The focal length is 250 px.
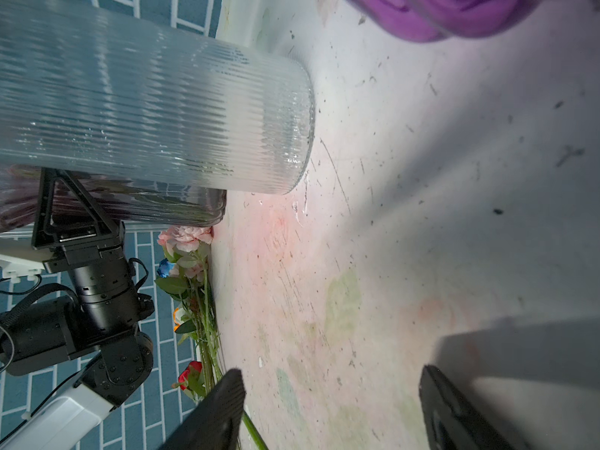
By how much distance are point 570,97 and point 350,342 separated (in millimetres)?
128

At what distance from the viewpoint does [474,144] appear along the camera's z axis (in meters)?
0.079

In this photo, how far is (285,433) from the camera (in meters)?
0.223

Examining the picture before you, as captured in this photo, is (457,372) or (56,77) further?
(56,77)

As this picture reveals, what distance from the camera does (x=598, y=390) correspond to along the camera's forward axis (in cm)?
5.4

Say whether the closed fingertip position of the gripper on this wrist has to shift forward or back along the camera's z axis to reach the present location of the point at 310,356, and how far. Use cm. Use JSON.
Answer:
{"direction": "forward", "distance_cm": 8.5}

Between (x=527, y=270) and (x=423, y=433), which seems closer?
(x=527, y=270)

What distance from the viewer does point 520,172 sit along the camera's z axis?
6.8cm

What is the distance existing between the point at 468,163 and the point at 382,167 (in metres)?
0.039

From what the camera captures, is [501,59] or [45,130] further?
[45,130]

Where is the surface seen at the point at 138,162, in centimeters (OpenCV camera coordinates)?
(-9.0, -3.3, 15.4)

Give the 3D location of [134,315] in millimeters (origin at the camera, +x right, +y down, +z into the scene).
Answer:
(-213, 110, 349)

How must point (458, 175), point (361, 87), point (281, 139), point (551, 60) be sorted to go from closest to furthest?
point (551, 60), point (458, 175), point (361, 87), point (281, 139)

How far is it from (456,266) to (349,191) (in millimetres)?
65

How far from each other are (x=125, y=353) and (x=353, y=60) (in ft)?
1.293

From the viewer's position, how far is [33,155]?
0.468ft

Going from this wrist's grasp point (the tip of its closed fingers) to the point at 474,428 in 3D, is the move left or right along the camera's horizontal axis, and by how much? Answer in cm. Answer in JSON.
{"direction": "right", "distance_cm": 3.8}

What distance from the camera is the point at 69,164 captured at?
0.150 meters

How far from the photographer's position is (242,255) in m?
0.307

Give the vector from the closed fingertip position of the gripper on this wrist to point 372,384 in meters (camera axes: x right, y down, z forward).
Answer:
(0.027, 0.023, 0.031)

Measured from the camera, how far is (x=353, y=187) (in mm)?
133

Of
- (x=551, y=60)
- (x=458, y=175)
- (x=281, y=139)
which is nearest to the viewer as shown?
(x=551, y=60)

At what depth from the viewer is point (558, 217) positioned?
0.061 m

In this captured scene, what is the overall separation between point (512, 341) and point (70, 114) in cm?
20.1

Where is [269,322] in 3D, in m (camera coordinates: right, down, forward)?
(-0.028, 0.087, 0.243)

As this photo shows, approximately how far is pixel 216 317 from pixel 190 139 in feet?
1.221

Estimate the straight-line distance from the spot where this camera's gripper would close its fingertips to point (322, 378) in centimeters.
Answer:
8.4
